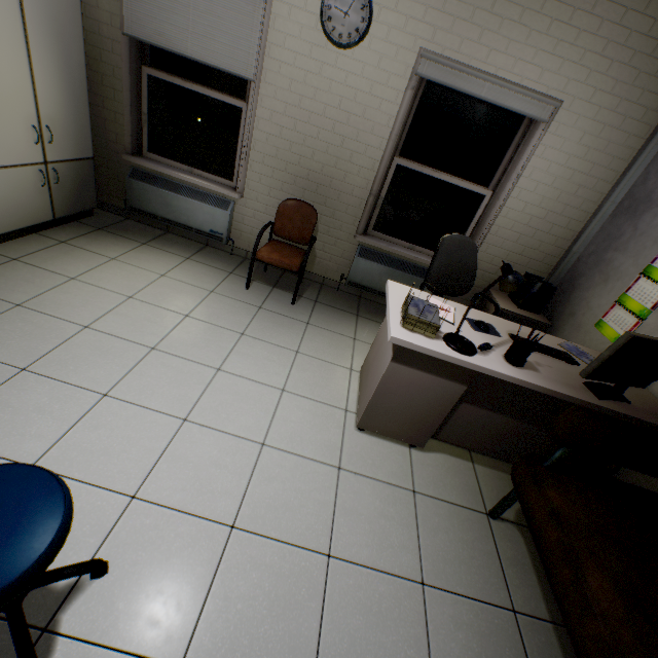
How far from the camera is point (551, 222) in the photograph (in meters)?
3.46

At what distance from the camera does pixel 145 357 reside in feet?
7.65

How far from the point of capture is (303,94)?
3.16 meters

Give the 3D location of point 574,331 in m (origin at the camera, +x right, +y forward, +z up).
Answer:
(2.31, 3.09, -0.02)

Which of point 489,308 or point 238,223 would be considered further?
point 238,223

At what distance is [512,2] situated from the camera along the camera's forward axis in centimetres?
267

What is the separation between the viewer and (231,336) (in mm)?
2797

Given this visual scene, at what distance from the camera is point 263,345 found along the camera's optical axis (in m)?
2.82

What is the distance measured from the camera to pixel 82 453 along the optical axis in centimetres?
169

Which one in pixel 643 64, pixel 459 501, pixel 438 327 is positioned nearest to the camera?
pixel 438 327

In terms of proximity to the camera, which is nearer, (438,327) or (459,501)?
(438,327)

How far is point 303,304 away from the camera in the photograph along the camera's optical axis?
3596 millimetres

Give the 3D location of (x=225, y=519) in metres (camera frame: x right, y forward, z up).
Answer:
(-0.51, 1.64, -0.95)

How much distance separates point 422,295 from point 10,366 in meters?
2.68

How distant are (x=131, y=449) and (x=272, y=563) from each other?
95cm

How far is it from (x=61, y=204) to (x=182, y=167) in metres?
1.26

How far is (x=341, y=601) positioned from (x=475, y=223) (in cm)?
360

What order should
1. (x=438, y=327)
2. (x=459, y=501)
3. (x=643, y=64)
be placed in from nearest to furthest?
(x=438, y=327) → (x=459, y=501) → (x=643, y=64)

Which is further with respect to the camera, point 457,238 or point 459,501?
point 457,238

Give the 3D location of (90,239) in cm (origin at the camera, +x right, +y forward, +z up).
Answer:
(-246, 340, 93)

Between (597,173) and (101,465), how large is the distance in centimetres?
461

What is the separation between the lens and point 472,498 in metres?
2.18

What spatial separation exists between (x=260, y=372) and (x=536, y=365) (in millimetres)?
1896
